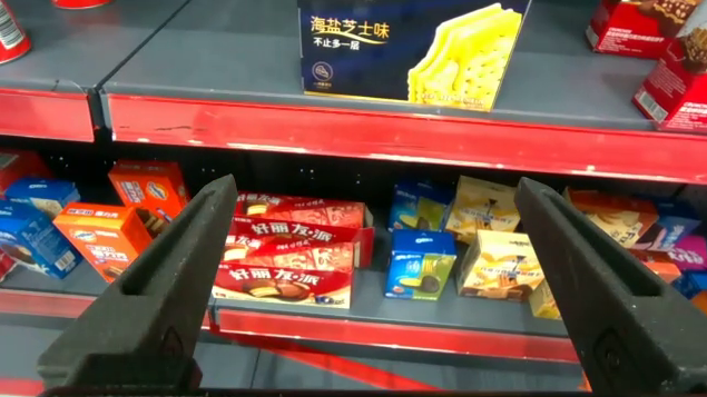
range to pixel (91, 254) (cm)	55
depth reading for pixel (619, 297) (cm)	8
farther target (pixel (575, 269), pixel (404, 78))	pixel (404, 78)
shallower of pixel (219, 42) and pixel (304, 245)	pixel (219, 42)
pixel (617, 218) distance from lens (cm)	54
